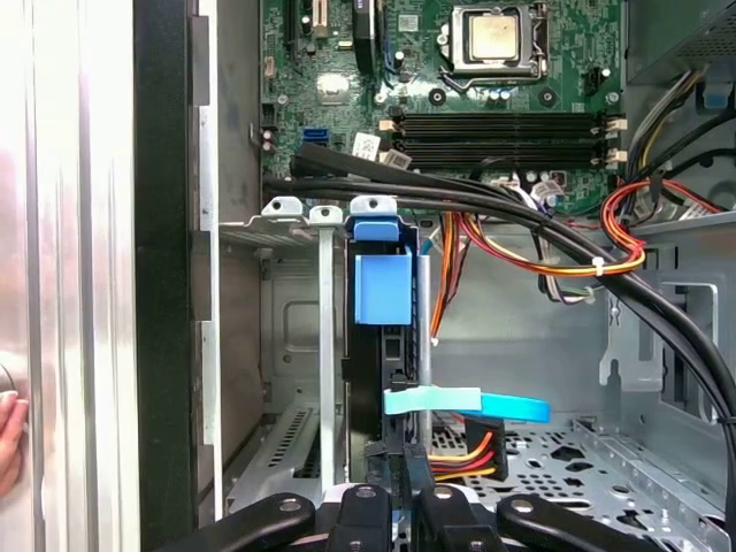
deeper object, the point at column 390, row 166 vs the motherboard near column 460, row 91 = motherboard near column 460, row 91
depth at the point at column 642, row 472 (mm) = 234
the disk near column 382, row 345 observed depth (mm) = 175
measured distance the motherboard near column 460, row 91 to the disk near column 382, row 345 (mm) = 210
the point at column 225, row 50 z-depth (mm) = 235
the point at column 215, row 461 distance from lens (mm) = 162
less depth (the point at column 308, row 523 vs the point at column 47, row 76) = point at column 308, row 523
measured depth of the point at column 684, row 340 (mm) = 209
